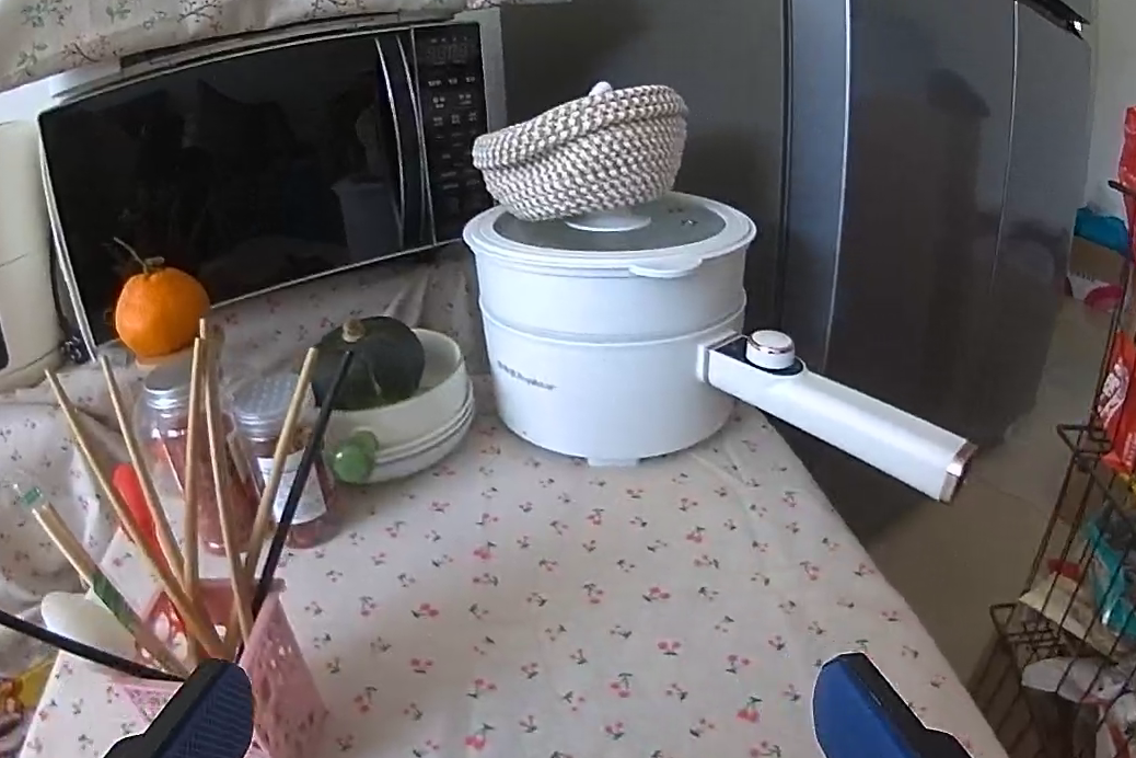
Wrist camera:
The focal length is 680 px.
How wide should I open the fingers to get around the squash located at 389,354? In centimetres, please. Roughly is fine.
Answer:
9 centimetres.
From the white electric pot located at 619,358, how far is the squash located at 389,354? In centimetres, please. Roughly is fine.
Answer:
19 centimetres.
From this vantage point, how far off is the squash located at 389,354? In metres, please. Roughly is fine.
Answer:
0.53 metres.
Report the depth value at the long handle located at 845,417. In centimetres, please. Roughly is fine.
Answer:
41 centimetres.
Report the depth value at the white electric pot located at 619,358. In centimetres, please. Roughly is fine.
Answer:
48 centimetres.
